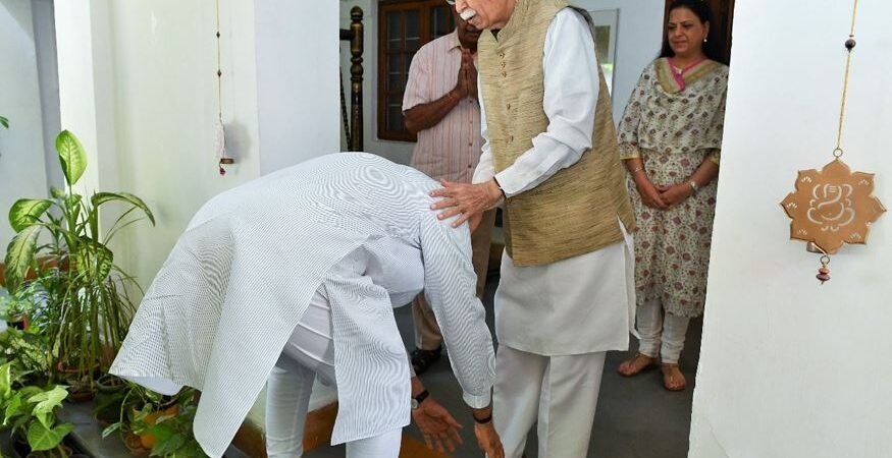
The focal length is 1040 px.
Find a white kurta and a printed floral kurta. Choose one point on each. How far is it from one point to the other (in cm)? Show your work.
White kurta: pixel (581, 280), depth ~ 296.7 cm
Printed floral kurta: pixel (673, 162), depth ~ 382.2 cm
Offset across the image ~ 59.5 cm
Depth offset = 382.2 - 296.7 = 85.5 cm
Total distance = sqrt(offset across the image**2 + depth offset**2) = sqrt(59.5**2 + 85.5**2) = 104.2 cm
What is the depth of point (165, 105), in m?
3.622
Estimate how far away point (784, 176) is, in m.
2.382
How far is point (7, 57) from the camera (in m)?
5.321
